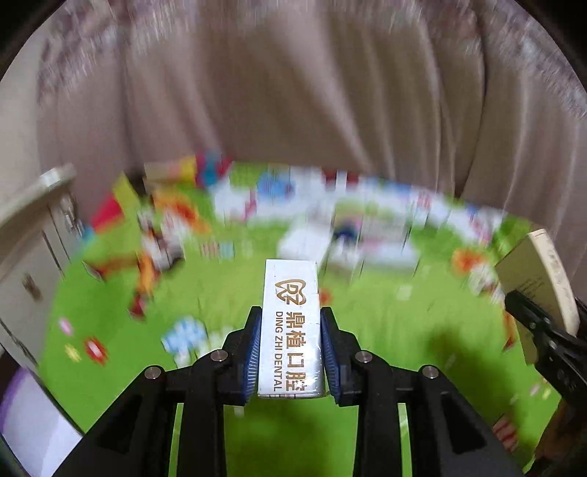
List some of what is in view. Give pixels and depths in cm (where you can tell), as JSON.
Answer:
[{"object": "narrow white box", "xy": [292, 323], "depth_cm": 10.9}, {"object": "pale pinkish curtain", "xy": [294, 92], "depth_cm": 39.8}, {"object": "bright green patterned cloth", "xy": [385, 316], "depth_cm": 25.1}, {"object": "pale cabinet", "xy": [29, 235]}, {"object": "cream box", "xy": [536, 279]}]

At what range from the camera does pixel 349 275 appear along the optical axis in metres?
0.317

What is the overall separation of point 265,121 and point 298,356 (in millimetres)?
516

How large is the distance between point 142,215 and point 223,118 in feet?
1.108

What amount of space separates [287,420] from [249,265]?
0.226 meters

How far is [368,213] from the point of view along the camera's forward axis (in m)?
0.498

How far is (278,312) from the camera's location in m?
0.113

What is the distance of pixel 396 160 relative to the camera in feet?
1.589

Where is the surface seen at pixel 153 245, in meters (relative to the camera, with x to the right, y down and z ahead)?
(-0.216, -0.012, 0.315)

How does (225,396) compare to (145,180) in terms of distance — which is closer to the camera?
(225,396)

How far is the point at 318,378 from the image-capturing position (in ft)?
0.301

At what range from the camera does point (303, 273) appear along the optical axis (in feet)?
0.422

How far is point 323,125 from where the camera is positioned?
45.0 centimetres

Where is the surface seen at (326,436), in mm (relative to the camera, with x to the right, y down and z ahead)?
(31, 151, 140)

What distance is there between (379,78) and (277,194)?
0.380 metres

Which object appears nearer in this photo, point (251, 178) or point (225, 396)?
point (225, 396)

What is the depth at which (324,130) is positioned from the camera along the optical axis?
0.458 m

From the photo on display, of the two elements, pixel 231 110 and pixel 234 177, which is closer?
pixel 231 110
